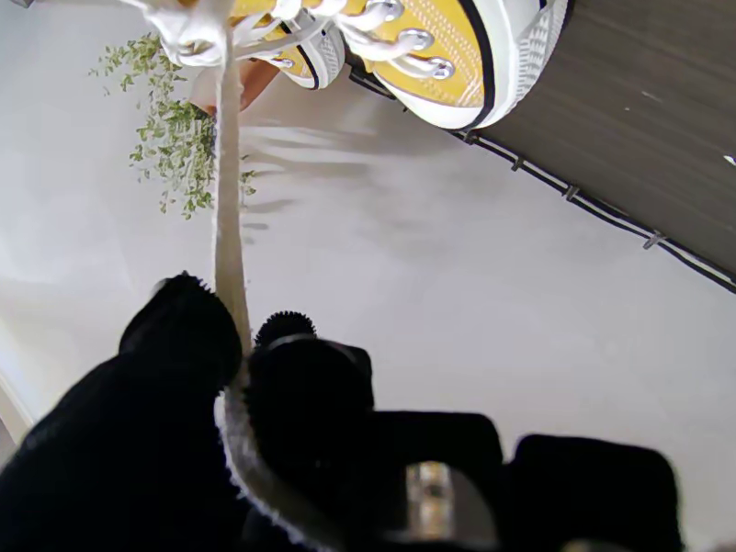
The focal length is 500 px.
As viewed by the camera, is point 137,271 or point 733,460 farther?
point 137,271

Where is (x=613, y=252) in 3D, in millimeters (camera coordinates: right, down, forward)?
(190, -17, 414)

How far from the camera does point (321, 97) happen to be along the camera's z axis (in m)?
0.50

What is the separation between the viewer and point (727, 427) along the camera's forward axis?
370 mm

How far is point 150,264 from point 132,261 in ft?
0.07

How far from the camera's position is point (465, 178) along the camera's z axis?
1.495 feet

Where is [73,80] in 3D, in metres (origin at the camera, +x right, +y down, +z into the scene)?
(-0.351, -0.233, 0.580)

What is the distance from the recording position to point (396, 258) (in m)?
0.46

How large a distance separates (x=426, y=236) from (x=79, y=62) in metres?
0.47

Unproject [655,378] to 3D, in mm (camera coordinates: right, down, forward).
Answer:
(211, 77, 388)

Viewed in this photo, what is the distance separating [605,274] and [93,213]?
1.688ft

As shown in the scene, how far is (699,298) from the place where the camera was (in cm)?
39.3

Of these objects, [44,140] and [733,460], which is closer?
[733,460]

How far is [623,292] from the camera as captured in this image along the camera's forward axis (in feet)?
1.33

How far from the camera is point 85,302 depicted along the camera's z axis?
52.8 centimetres

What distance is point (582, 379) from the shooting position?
40.1cm

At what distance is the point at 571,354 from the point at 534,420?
0.06m

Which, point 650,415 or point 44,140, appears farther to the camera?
point 44,140

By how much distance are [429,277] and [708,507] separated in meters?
0.26

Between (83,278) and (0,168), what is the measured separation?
0.20 metres

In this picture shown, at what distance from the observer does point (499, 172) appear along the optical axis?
0.45 metres
